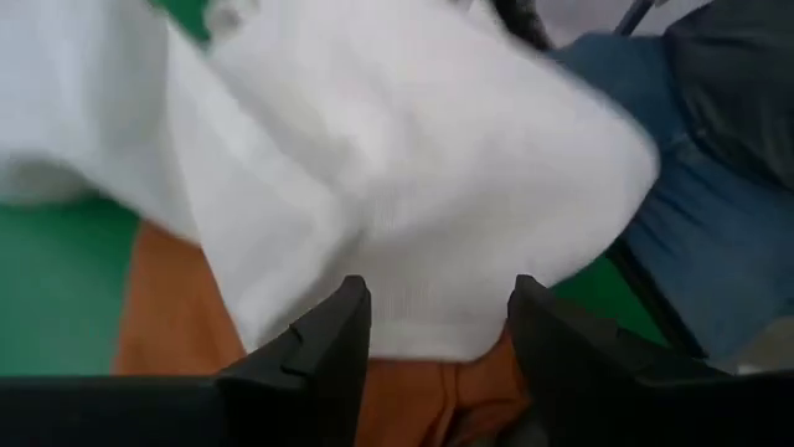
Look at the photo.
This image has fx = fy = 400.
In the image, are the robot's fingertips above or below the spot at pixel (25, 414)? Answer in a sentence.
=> In the image, the robot's fingertips are above the spot at pixel (25, 414).
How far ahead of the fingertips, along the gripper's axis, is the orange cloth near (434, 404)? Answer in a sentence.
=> The forward distance from the fingertips along the gripper's axis to the orange cloth is 23 mm.
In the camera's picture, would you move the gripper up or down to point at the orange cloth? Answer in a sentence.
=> To line up on the orange cloth, the camera view shows the gripper should go down.
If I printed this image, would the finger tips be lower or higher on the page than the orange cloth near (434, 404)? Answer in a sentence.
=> The finger tips are higher in the image.
